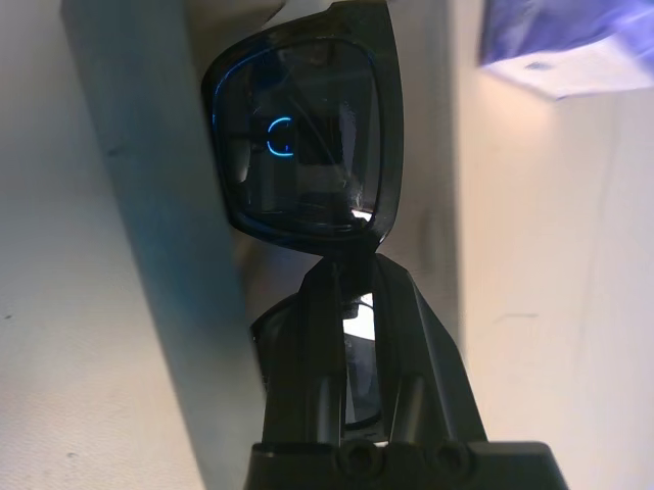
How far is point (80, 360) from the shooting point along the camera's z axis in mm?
115

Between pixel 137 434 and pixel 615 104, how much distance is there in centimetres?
36.7

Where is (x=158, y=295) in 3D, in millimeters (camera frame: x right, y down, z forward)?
(-50, 16, 124)

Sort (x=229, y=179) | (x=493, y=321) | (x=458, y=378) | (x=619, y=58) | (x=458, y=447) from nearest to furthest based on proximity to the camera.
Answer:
1. (x=458, y=447)
2. (x=458, y=378)
3. (x=229, y=179)
4. (x=619, y=58)
5. (x=493, y=321)

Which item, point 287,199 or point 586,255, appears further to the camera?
point 586,255

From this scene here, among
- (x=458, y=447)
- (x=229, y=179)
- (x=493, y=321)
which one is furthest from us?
(x=493, y=321)

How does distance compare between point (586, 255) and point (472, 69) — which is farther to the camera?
point (586, 255)

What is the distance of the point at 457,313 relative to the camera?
0.22m

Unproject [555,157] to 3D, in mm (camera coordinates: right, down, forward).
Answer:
(152, -57, 257)

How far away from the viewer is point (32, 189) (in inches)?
3.97

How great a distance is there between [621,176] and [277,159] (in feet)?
1.12

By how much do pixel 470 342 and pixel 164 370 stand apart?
0.573 ft

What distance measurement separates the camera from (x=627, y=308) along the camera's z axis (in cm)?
39.4

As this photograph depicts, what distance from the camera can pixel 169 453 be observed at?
13.6 centimetres

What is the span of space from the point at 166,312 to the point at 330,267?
55 millimetres

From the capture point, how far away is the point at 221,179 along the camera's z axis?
112 mm

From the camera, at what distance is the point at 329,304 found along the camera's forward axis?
0.10 m

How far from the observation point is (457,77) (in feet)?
0.61

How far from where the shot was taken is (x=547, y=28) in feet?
0.62

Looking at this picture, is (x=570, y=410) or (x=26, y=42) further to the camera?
(x=570, y=410)

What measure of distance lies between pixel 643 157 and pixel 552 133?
0.557 ft

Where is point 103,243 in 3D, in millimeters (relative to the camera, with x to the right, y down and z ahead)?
(-61, -1, 113)

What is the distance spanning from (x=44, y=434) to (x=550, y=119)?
11.30 inches
